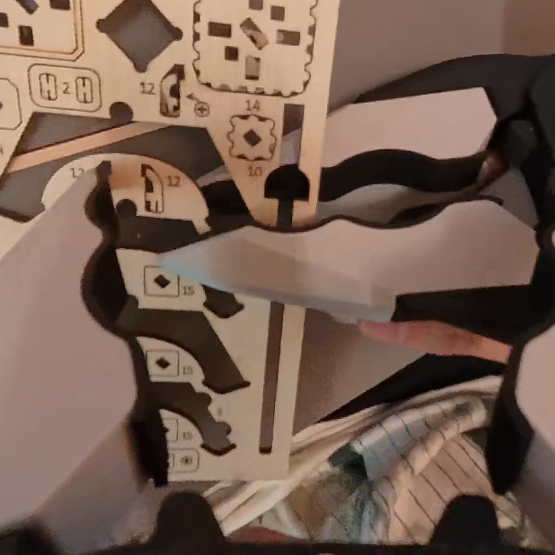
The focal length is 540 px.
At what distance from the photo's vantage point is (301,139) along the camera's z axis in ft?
0.45

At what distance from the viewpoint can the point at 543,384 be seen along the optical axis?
73 millimetres

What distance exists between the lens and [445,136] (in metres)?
0.15

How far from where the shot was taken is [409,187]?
0.527ft

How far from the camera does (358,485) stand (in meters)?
0.28

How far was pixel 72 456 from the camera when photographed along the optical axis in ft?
0.23

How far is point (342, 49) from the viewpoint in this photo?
0.17m

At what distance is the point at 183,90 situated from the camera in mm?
130

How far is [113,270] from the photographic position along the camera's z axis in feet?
0.35
